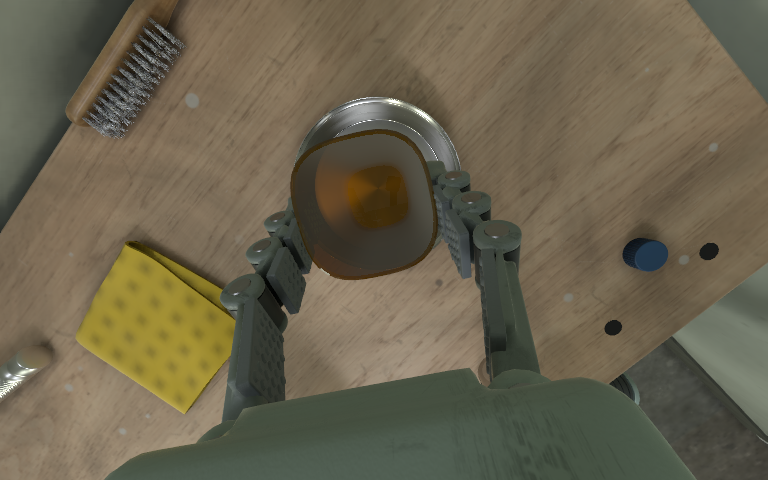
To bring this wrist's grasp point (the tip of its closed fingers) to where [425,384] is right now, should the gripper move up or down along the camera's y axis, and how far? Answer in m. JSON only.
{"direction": "down", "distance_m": 0.041}

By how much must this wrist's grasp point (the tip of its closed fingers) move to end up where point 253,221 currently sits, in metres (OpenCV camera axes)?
(-0.131, -0.003, 0.149)

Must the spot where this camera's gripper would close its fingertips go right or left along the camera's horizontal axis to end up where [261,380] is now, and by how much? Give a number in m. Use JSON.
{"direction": "left", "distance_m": 0.024}

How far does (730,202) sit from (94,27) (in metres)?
0.631

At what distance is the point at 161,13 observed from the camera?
0.247m

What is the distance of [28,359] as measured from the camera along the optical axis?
31.4 cm

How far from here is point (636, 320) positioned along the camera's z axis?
30.4 centimetres

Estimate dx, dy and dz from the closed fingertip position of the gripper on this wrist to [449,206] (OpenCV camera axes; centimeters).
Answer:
(3.5, 0.3, -3.2)

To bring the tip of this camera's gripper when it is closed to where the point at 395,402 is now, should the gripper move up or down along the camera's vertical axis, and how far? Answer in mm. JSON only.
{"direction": "down", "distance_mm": 43}

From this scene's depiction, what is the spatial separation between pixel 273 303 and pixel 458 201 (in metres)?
0.081

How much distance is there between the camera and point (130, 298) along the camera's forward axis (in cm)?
30.7

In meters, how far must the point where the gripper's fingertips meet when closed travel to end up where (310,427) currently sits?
0.115

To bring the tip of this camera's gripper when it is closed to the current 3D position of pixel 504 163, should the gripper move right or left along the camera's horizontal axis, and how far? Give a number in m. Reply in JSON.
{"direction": "right", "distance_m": 0.128}

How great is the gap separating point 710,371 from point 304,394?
1638 mm

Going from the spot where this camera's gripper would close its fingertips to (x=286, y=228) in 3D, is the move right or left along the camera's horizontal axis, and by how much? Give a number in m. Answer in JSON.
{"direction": "left", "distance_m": 0.037}

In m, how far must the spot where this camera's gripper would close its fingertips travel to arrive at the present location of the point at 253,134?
0.201

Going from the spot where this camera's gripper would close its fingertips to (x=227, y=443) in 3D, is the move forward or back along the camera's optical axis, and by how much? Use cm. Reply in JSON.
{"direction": "back", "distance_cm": 10.5}

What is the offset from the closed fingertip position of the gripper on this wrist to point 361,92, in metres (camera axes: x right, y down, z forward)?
(-0.014, -0.126, 0.120)

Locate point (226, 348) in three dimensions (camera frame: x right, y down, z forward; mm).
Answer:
(-177, 122, 314)

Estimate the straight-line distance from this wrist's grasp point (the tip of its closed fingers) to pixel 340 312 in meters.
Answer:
0.197
